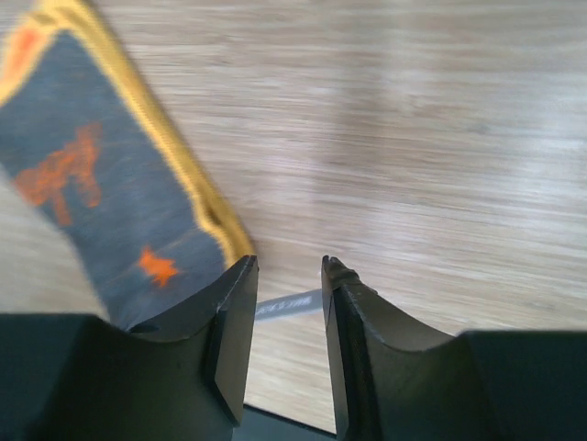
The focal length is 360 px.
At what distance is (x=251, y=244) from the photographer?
246 millimetres

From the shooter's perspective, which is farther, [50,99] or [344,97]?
[50,99]

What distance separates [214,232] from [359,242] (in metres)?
0.097

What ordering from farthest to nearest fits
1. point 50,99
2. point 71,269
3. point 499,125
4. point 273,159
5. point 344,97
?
1. point 71,269
2. point 50,99
3. point 273,159
4. point 344,97
5. point 499,125

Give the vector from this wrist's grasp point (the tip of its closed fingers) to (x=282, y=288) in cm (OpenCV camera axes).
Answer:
(-0.6, 2.9, 10.1)

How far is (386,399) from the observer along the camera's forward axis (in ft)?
0.184

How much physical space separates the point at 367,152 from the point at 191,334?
0.153 meters

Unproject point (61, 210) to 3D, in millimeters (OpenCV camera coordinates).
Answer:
(-183, -7, 280)

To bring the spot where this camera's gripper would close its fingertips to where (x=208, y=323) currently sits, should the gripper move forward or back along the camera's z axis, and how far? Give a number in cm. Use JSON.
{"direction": "back", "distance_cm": 7.1}

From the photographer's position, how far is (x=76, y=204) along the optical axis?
270 mm

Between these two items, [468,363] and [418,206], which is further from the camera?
[418,206]

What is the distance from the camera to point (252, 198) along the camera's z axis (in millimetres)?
232

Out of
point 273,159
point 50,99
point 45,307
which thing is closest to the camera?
point 273,159

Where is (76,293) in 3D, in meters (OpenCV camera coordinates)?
(-0.208, 0.070, 0.339)

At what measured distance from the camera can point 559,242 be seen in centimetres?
17.8

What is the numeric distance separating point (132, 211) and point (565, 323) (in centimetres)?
27.3

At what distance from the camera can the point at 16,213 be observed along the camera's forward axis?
1.067 ft

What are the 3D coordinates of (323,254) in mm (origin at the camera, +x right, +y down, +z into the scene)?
(18, 22, 229)

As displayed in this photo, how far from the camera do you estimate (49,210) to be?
286 mm

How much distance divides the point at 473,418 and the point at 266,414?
31.5 cm

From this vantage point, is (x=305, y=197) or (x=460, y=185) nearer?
(x=460, y=185)

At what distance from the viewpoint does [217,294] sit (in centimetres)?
9.9

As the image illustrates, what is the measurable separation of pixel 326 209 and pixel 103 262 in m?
0.190

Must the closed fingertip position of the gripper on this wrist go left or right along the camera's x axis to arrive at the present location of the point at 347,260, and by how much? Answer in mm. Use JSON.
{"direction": "right", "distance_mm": 35}

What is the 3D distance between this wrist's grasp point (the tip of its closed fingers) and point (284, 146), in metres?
0.087

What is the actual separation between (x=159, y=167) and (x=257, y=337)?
0.475 feet

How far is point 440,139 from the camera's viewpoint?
0.592ft
